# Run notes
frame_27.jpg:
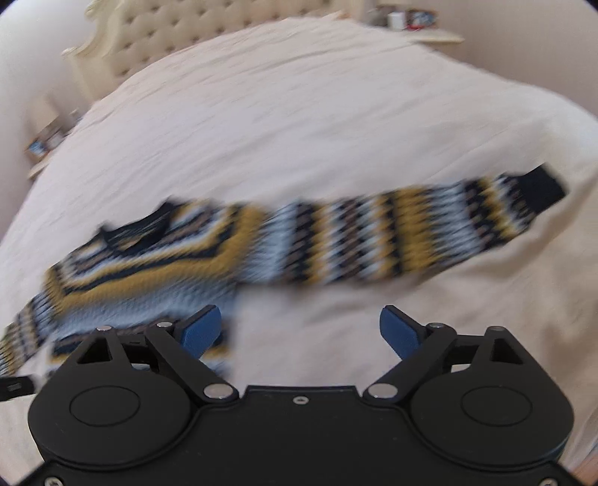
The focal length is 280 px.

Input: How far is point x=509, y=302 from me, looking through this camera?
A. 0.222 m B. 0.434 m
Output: A.
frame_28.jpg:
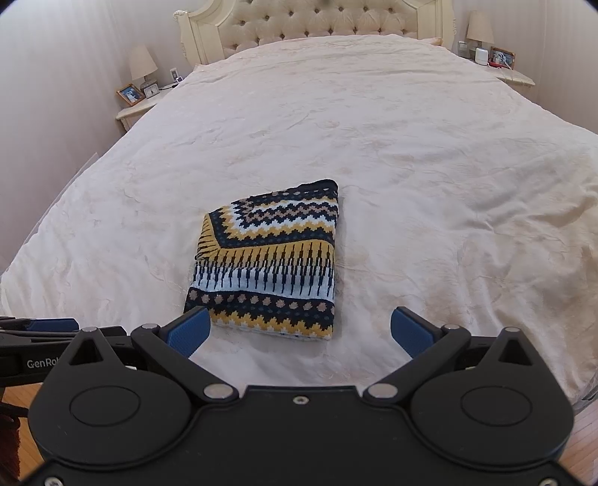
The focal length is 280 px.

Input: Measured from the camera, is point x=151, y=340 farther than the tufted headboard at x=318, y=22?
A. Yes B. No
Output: B.
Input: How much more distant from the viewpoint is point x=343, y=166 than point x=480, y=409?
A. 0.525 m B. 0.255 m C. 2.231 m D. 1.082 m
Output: A.
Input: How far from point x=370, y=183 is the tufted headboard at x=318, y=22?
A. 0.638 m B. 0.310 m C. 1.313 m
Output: C.
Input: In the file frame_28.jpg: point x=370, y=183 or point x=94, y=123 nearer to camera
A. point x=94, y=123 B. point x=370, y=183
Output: B.
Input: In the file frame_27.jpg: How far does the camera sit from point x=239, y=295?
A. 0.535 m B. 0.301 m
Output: B.
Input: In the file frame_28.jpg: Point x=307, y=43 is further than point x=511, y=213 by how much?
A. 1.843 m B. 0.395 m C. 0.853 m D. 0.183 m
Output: C.
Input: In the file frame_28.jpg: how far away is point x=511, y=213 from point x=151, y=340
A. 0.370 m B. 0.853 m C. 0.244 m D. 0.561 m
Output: D.
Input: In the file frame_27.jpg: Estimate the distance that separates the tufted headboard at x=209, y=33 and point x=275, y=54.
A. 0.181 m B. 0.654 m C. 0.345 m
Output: B.
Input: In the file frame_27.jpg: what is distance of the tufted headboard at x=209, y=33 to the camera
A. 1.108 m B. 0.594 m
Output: A.
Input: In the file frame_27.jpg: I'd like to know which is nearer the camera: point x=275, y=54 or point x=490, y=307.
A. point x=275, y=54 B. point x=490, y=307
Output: B.
